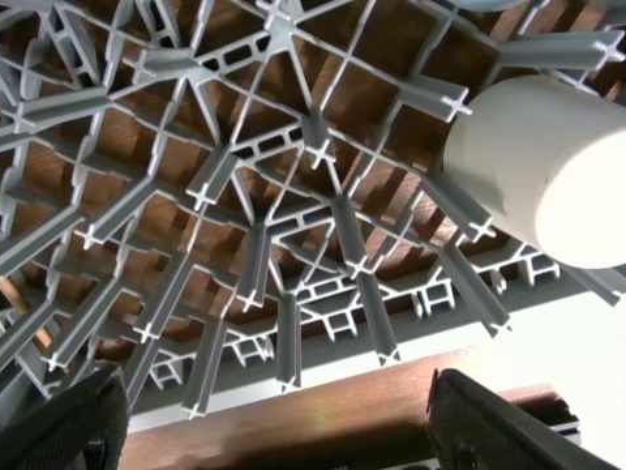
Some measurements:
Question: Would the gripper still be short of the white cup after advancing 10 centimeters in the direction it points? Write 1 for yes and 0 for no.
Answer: 0

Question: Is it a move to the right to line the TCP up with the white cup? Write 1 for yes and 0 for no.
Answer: 1

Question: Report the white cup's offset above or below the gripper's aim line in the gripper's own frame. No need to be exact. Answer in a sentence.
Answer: The gripper's vertical error to the white cup, expressed in its own frame, is 3 centimeters up.

